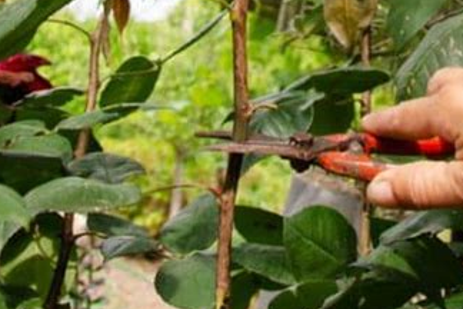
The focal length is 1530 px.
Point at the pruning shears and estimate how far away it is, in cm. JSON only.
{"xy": [332, 150], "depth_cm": 100.2}
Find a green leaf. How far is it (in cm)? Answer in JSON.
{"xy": [22, 22], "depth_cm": 95.1}
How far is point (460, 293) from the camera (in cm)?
104.2
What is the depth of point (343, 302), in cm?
103.0
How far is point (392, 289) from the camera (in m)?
1.043
